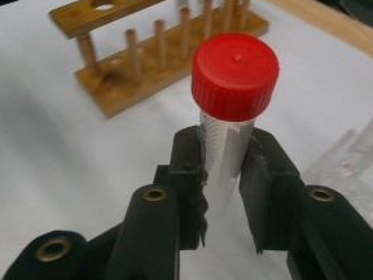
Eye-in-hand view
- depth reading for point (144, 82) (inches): 11.4
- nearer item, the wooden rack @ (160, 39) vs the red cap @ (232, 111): red cap
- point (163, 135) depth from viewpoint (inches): 10.7
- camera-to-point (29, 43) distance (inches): 13.7
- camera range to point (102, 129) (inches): 10.8
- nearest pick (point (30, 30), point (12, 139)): point (12, 139)
